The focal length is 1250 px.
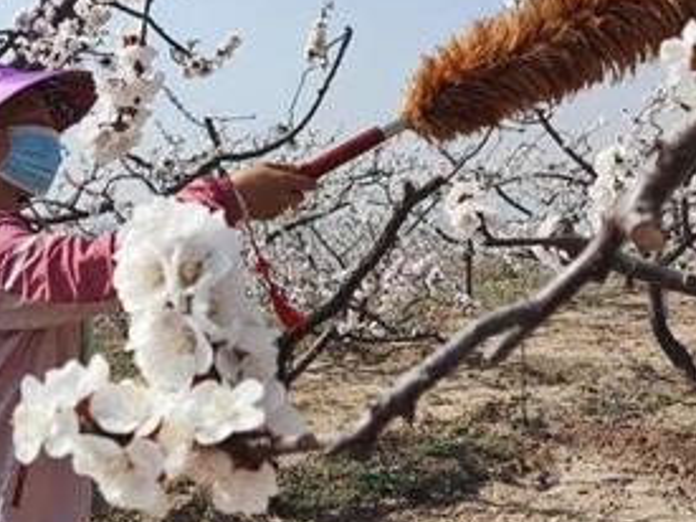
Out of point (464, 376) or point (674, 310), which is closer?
point (464, 376)

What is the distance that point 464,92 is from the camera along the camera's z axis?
153 centimetres

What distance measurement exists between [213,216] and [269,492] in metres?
0.34

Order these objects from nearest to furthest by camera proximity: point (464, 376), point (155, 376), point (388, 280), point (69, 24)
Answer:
1. point (155, 376)
2. point (69, 24)
3. point (464, 376)
4. point (388, 280)

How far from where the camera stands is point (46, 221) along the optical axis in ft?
18.0

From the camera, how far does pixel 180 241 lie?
1411 millimetres

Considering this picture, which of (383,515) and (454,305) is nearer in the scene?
(383,515)

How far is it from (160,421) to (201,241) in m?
0.22

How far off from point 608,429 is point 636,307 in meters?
6.26

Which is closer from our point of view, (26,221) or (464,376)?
(26,221)

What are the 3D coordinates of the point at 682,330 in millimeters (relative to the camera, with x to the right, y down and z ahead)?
(3239, 668, 12721)

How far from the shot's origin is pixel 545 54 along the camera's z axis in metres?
1.44

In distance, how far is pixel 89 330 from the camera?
2882mm

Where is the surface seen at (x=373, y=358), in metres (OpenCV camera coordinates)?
(0.23, 0.93, 12.18)

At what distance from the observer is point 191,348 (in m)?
1.40

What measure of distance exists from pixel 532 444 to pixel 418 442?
72cm

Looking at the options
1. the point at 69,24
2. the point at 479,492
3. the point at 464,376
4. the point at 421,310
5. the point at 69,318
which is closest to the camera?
the point at 69,318

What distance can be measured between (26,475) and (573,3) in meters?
1.58

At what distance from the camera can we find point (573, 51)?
57.0 inches

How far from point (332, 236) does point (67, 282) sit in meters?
22.2

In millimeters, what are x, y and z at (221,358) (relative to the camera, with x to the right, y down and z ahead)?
(-142, 109, 1400)

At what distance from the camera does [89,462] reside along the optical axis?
135cm

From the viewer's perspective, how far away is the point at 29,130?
270cm
